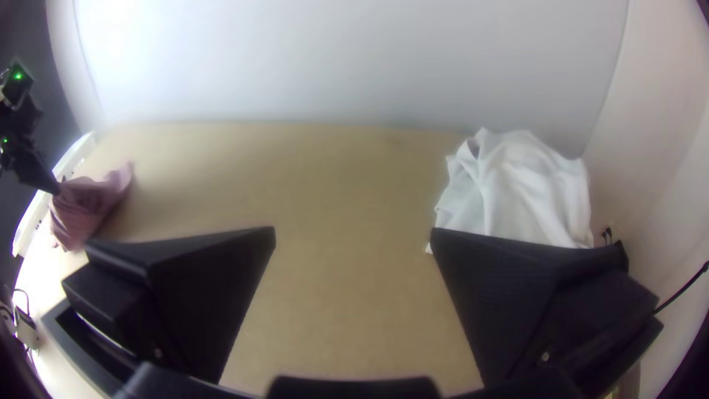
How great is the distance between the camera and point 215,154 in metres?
0.421

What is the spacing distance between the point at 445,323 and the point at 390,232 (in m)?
0.128

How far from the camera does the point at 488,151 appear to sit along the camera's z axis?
321 millimetres

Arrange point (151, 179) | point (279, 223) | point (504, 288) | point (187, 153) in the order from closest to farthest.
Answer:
1. point (504, 288)
2. point (279, 223)
3. point (151, 179)
4. point (187, 153)

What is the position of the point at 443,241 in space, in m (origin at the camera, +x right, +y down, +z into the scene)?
(0.036, 0.030, 0.097)

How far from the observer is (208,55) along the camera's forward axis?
1.668 ft

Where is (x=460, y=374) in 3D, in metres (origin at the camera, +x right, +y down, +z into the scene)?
(0.100, 0.195, 0.165)

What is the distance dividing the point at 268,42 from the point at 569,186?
60.5cm

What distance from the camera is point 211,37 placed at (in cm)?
47.6

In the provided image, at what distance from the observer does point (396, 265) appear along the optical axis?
0.264m

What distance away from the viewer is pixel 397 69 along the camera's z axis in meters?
0.494

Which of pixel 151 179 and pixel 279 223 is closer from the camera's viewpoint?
pixel 279 223

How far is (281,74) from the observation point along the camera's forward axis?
1.741 ft

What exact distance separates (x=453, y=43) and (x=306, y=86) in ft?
1.087

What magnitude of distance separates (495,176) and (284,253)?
0.897 ft

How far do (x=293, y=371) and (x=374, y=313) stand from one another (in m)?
0.101

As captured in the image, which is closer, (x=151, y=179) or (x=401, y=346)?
(x=401, y=346)

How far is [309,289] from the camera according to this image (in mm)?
244

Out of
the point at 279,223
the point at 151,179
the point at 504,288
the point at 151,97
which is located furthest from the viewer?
the point at 151,97

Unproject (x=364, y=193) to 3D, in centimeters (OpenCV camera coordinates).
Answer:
(1.3, 3.3, 34.6)

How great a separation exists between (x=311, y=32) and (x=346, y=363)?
54.4 centimetres

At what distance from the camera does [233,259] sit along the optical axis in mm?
72

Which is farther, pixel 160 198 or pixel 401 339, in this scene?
pixel 160 198
